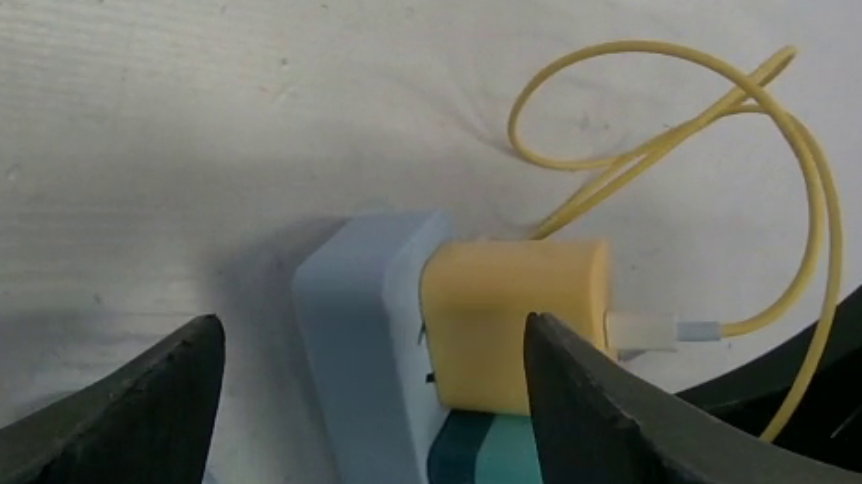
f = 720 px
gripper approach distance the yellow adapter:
22 mm
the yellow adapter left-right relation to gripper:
right
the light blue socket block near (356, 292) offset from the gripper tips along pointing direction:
20 mm
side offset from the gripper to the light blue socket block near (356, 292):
left 6 mm
